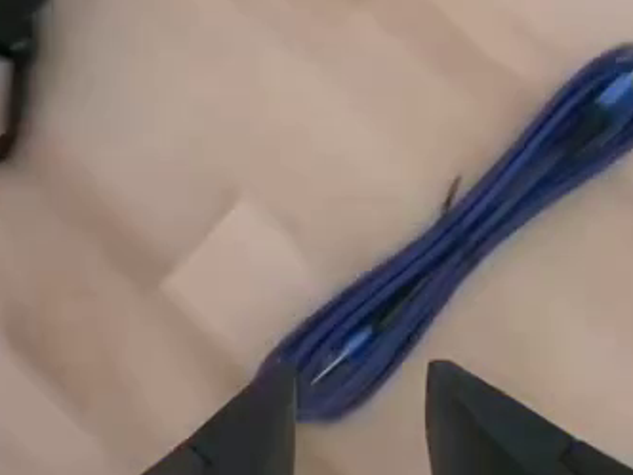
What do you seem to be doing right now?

I seem to be reaching with my open gripper towards a bundled cable, perhaps to pick it up.

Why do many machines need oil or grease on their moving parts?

Lubrication reduces friction, so the parts wear more slowly and stay cooler.

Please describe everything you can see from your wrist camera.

A bundle of blue cord lies diagonally across a pale, wood-toned surface, with a pale square patch to its left. Two dark gripper fingers come in from the bottom edge, and part of a black object shows in the top left corner. The picture is rather blurry.

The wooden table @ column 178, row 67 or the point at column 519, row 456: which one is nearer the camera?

the point at column 519, row 456

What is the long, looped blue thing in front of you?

It looks like a blue cable or cord gathered into a long bundle.

